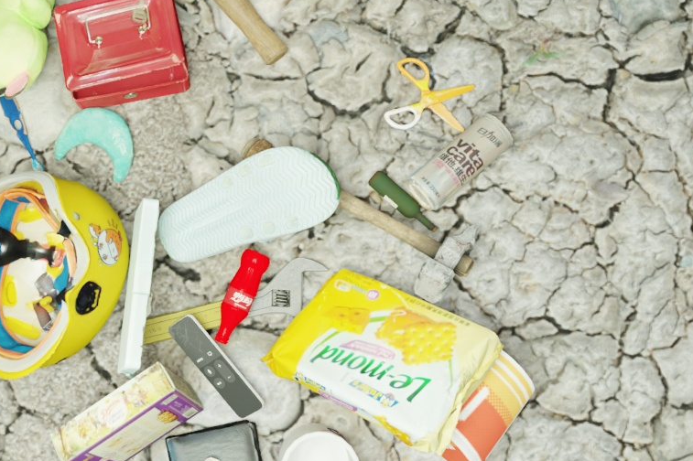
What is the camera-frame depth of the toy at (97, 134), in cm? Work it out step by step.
Edges: (58, 134), (132, 163)
Actual size across the view ≈ 10.3 cm
Size in the image = √((132 − 58)² + (163 − 134)²) = 79 px
Focal length ≈ 840 px
Distance from the camera = focal length × actual size / size in the image = 840 × 10.3 / 79 = 109.5 cm
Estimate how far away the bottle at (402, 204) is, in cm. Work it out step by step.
Edges: (373, 174), (433, 230)
Actual size across the view ≈ 10.5 cm
Size in the image = √((433 − 373)² + (230 − 174)²) = 82 px
Distance from the camera = focal length × actual size / size in the image = 840 × 10.5 / 82 = 107.6 cm
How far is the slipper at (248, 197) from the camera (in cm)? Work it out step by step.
Edges: (158, 226), (334, 176)
Actual size across the view ≈ 22.6 cm
Size in the image = √((334 − 158)² + (226 − 176)²) = 183 px
Distance from the camera = focal length × actual size / size in the image = 840 × 22.6 / 183 = 103.7 cm
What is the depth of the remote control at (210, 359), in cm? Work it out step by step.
Edges: (178, 320), (255, 411)
Actual size across the view ≈ 14.8 cm
Size in the image = √((255 − 178)² + (411 − 320)²) = 119 px
Distance from the camera = focal length × actual size / size in the image = 840 × 14.8 / 119 = 104.5 cm
